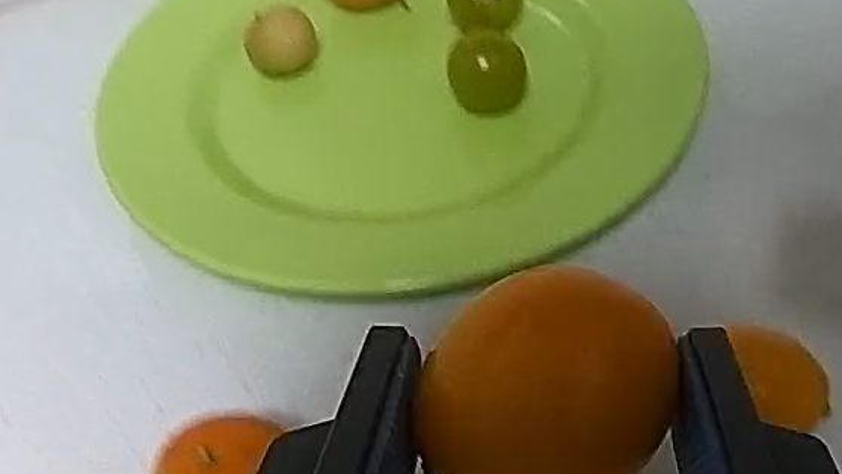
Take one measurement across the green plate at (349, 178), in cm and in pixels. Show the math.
True size ≈ 21.3 cm
Edge pixels: (96, 147), (705, 53)
Size in the image = √((705 - 96)² + (147 - 53)²) = 616 px
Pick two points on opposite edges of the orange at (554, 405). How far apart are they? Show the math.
True size ≈ 2.8 cm
Edge pixels: (449, 327), (638, 469)
Size in the image = √((638 - 449)² + (469 - 327)²) = 236 px
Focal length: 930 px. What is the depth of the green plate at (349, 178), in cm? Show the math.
Distance = focal length × true size / size in the image = 930 × 21.3 / 616 = 32.2 cm
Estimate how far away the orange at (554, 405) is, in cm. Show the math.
Distance = focal length × true size / size in the image = 930 × 2.8 / 236 = 11.0 cm
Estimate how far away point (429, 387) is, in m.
0.107
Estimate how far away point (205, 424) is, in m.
0.197
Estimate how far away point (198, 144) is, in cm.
30.3
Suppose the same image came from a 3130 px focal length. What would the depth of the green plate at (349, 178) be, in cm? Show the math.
Distance = focal length × true size / size in the image = 3130 × 21.3 / 616 = 108.2 cm
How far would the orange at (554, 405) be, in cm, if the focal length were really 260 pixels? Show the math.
Distance = focal length × true size / size in the image = 260 × 2.8 / 236 = 3.1 cm
